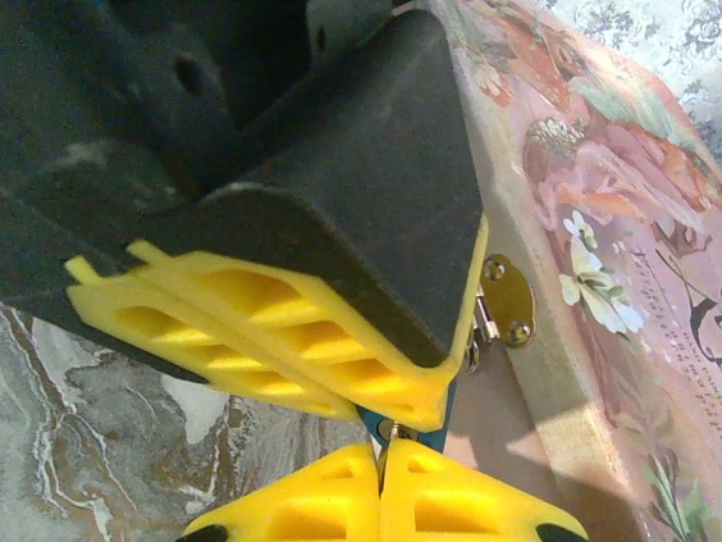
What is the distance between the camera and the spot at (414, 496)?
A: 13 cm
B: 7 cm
B
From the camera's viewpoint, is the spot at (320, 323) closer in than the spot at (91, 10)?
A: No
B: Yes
A
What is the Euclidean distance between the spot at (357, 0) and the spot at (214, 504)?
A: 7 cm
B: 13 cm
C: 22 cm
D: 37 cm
B
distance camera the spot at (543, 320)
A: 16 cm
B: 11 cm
B
